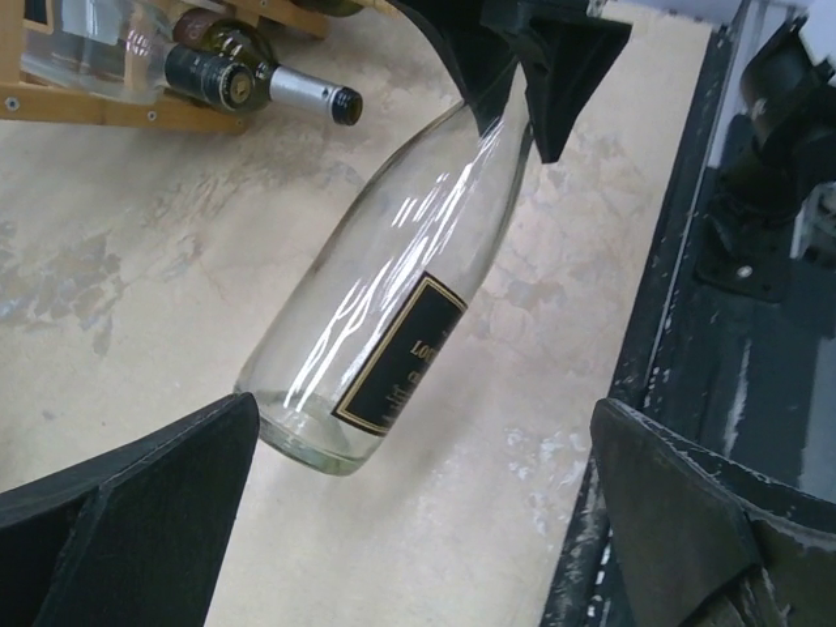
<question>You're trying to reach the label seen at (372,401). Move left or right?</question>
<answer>Left, judging by the image.</answer>
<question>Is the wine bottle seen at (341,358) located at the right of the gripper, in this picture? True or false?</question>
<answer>False.</answer>
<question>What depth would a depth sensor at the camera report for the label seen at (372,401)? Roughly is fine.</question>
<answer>Depth: 269 mm.</answer>
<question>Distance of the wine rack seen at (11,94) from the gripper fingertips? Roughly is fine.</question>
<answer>346 mm away.</answer>
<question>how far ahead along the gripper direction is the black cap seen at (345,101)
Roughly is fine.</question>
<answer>I'd say 325 mm.</answer>
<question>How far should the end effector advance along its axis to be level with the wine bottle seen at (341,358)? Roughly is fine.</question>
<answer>82 mm ahead.</answer>
